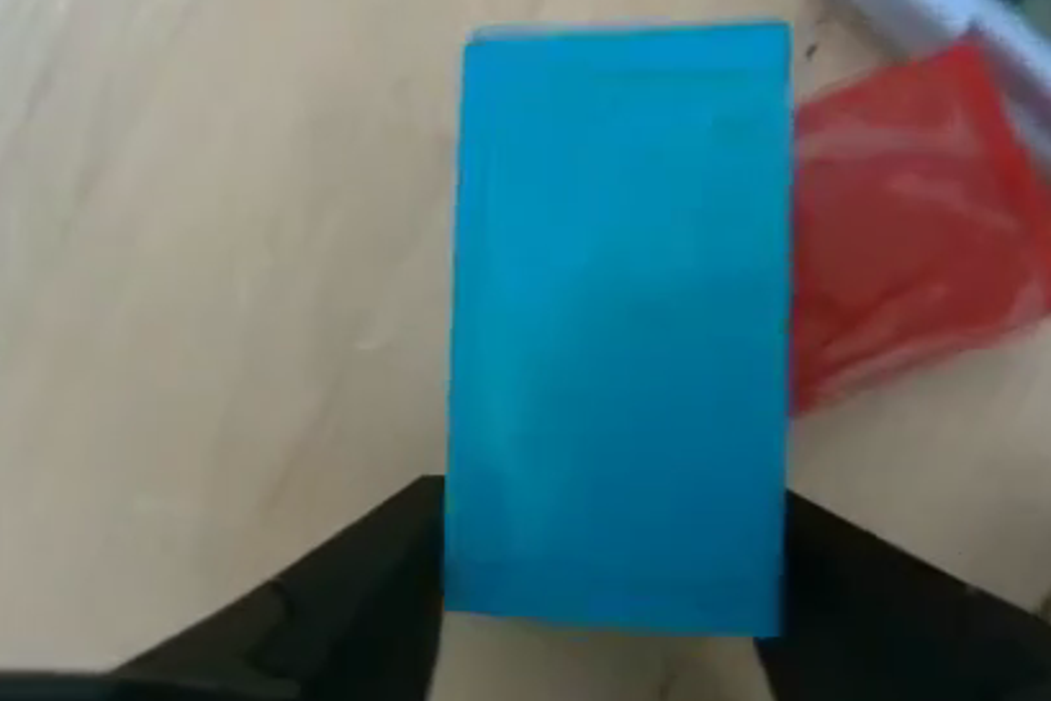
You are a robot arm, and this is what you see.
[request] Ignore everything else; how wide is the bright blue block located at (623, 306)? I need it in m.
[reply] 0.034
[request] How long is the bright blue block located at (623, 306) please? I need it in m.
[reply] 0.061
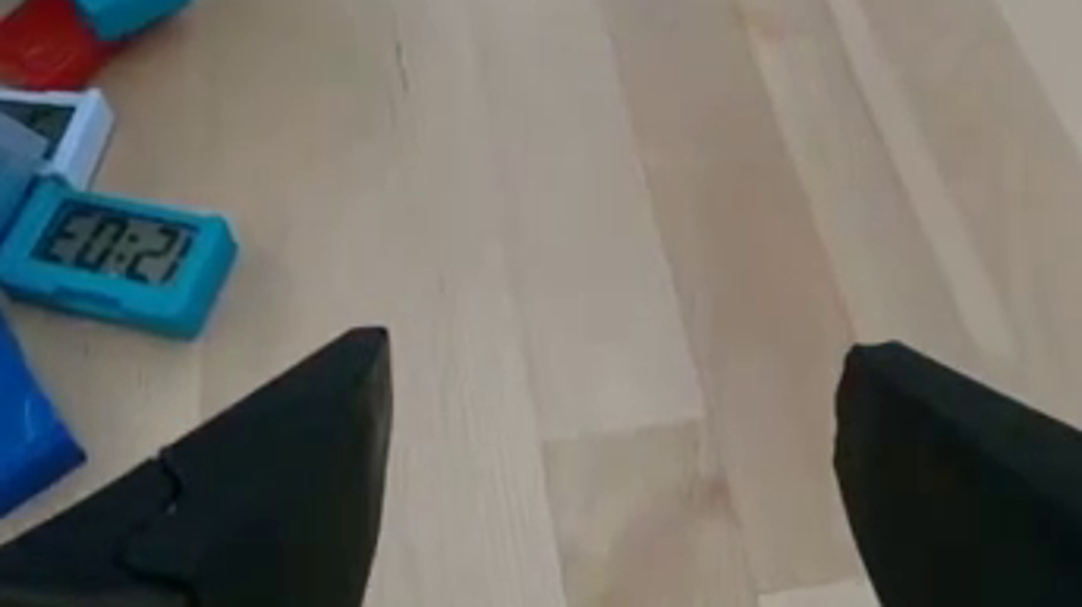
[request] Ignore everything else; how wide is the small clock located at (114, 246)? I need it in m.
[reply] 0.038
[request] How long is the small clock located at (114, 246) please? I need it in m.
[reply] 0.067
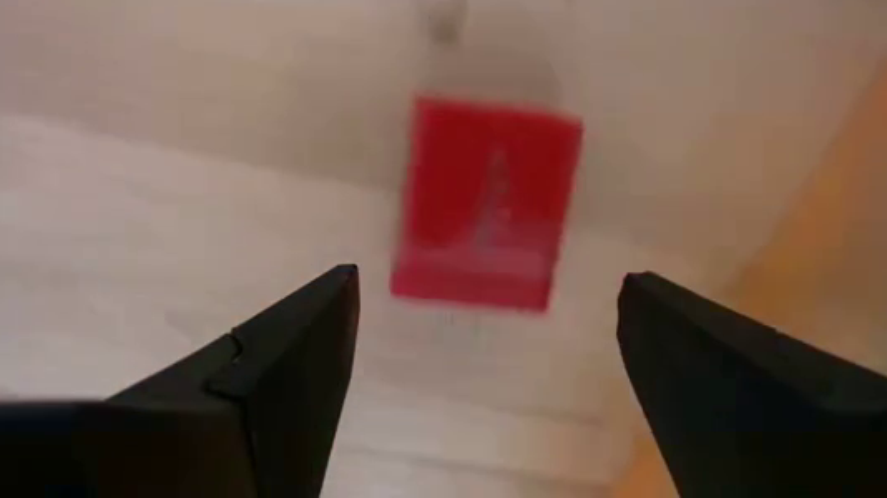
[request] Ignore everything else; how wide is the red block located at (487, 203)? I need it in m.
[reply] 0.043
